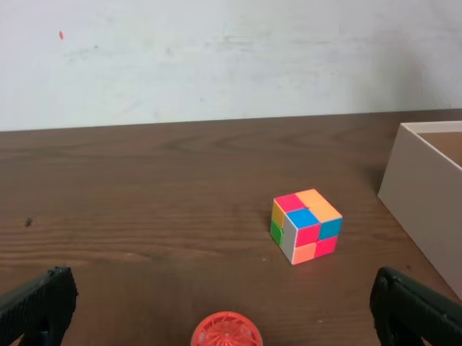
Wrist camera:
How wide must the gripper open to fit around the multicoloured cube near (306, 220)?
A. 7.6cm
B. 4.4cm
A
